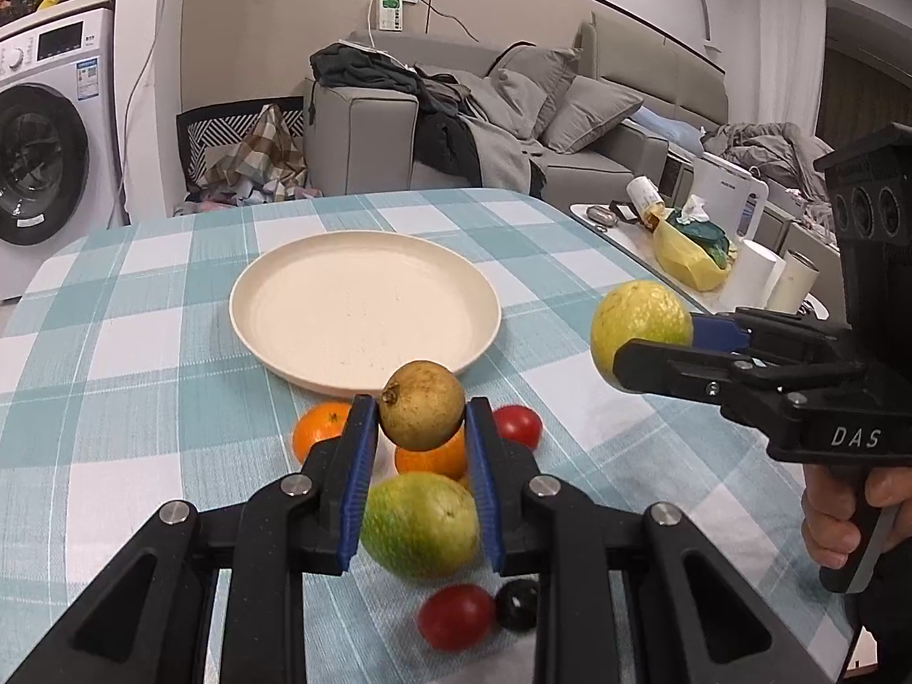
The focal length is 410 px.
narrower than 1.8 inches, the small brown round fruit located at (422, 399)?
A. Yes B. No
A. Yes
I'm trying to figure out if the cream plate or the teal checked cloth is closer to the camera. Which?
A. the teal checked cloth B. the cream plate
A. the teal checked cloth
how far away is the green-yellow fruit located at (638, 309) from the camera in this shot
A. 11.1 inches B. 5.9 inches
B. 5.9 inches
Distance, the green-yellow fruit located at (638, 309) to the small brown round fruit located at (422, 399)?
A. 0.9 inches B. 3.9 inches C. 1.9 inches D. 0.4 inches
B. 3.9 inches
